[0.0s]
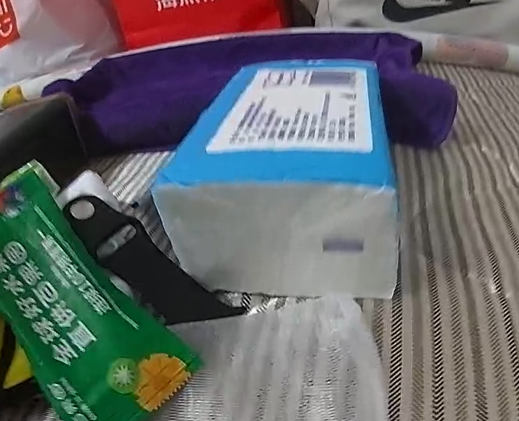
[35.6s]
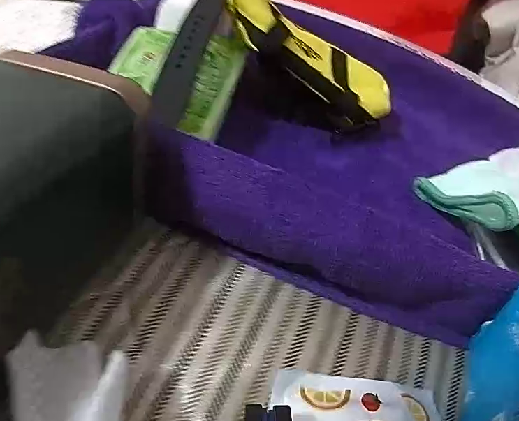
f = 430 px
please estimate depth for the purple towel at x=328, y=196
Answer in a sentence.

From the viewpoint of this photo, the purple towel at x=328, y=196 is 14 cm away.

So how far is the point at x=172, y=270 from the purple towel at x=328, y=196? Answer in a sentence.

The direct distance between the point at x=172, y=270 and the purple towel at x=328, y=196 works out to 6 cm.

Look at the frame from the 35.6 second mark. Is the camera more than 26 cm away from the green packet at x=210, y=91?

nope

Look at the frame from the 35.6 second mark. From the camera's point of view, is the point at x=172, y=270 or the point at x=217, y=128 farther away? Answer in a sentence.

Of the point at x=217, y=128 and the point at x=172, y=270, the camera is farther from the point at x=217, y=128.

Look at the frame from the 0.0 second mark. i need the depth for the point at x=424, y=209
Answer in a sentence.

In camera coordinates, the point at x=424, y=209 has a depth of 22 cm.

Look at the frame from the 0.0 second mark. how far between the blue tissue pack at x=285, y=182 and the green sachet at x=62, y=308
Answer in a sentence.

The vector from the blue tissue pack at x=285, y=182 to the green sachet at x=62, y=308 has a length of 9 cm.

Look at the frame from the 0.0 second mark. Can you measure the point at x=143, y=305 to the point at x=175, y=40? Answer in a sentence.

Going straight from the point at x=143, y=305 to the point at x=175, y=40 covers 50 cm.

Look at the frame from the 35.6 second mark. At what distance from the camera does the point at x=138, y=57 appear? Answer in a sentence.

The depth of the point at x=138, y=57 is 19 cm.

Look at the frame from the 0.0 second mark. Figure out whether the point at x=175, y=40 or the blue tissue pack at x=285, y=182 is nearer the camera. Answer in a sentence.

Looking at the blue tissue pack at x=285, y=182 and the point at x=175, y=40, what sits nearer the lens is the blue tissue pack at x=285, y=182.

